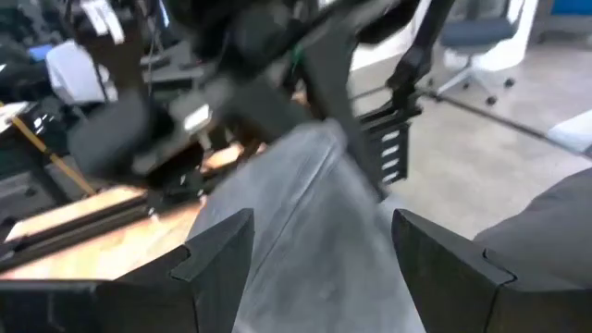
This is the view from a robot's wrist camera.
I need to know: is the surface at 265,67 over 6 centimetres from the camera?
yes
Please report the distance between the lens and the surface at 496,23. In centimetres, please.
260.9
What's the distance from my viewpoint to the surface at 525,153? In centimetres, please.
203.1
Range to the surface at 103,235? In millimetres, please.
641
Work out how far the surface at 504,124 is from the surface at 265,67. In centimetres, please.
278.8
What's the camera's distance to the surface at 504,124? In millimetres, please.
2366
